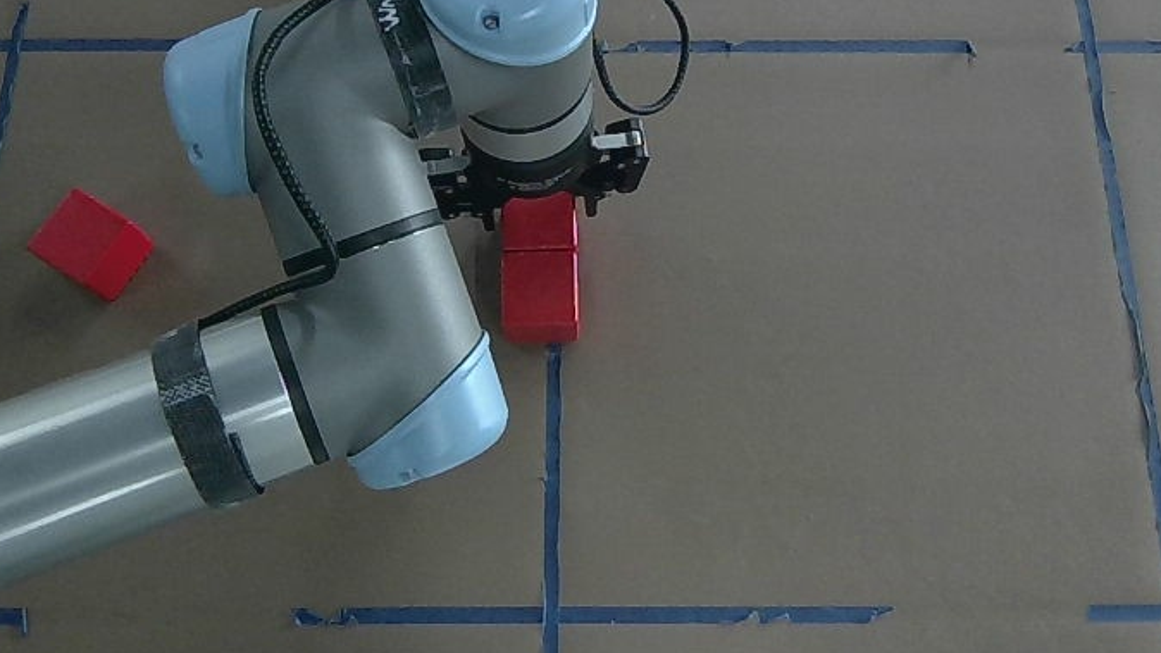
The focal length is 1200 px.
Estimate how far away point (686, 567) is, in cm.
76.7
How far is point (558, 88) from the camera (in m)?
0.58
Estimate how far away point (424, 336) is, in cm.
52.5
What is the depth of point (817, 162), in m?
0.87
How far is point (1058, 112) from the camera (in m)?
0.89
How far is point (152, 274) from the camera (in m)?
0.83
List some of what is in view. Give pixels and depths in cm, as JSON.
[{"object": "brown paper mat", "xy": [1146, 276], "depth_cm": 83.5}]
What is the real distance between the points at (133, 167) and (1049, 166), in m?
0.66
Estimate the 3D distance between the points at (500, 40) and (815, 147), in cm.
40.7
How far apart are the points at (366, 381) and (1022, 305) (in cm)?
50.3
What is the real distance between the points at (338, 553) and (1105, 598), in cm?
48.6
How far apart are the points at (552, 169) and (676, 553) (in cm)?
27.6
